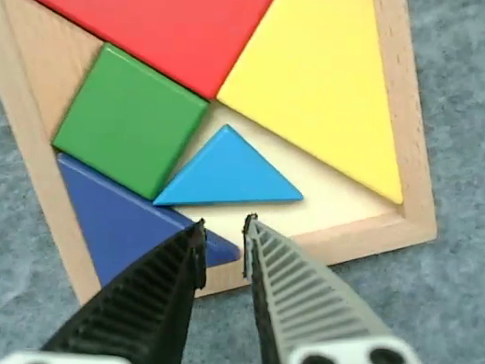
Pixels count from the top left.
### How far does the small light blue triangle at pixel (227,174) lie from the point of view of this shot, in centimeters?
13 cm

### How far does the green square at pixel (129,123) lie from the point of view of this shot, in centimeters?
12 cm

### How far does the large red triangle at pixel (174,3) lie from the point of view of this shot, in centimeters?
12 cm

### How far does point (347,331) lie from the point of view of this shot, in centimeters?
8 cm

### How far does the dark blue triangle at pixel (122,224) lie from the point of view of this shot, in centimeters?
13 cm

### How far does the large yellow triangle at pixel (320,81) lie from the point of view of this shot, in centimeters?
12 cm

